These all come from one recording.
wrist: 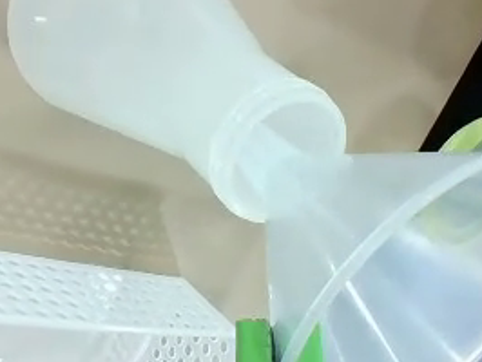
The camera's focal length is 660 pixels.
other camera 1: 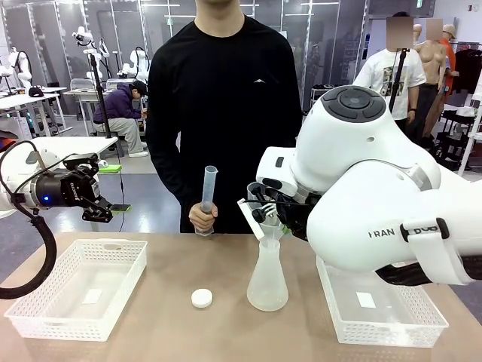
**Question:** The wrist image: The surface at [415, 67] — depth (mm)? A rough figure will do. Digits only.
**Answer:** 460

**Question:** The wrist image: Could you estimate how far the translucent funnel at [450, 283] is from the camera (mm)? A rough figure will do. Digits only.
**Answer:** 177

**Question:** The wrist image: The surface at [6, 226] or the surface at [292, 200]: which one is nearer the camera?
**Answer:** surface at [292, 200]

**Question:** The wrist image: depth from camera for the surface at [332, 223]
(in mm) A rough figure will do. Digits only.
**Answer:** 136

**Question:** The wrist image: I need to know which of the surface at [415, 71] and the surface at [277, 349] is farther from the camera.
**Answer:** surface at [415, 71]

